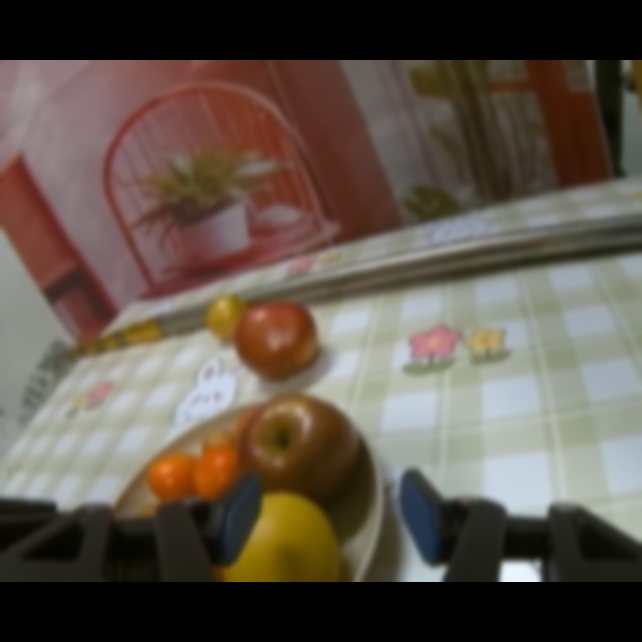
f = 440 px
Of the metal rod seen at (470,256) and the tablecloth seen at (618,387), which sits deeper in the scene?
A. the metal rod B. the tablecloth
A

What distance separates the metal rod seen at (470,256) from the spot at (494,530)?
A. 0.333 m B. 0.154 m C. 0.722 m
A

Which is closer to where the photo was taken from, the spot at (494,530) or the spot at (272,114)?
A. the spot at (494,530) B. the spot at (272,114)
A

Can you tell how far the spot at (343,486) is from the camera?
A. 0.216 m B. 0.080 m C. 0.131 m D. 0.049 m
A

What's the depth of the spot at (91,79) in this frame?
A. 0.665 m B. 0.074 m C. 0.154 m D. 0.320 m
A

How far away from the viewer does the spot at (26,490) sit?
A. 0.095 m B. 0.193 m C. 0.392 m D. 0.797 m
C

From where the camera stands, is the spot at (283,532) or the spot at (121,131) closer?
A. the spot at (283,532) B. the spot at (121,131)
A

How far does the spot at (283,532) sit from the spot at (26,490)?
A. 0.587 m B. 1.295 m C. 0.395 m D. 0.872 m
C

